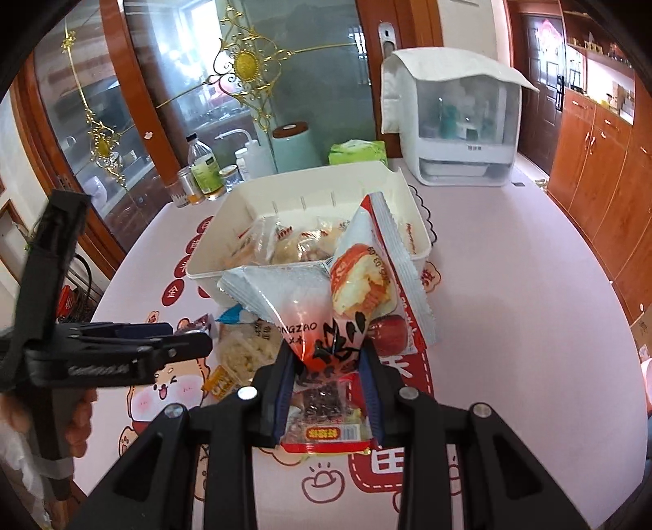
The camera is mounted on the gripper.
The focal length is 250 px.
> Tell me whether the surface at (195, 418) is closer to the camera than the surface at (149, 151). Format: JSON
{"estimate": true}
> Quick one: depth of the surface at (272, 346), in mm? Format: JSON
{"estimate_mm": 253}
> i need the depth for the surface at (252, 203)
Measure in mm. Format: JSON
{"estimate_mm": 468}
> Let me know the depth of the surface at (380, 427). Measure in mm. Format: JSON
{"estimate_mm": 67}
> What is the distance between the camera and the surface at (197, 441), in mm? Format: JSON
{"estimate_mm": 61}
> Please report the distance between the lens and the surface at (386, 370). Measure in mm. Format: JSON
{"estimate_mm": 91}
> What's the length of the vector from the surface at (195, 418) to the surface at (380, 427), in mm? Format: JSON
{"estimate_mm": 61}
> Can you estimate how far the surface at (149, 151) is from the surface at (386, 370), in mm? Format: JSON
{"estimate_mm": 846}
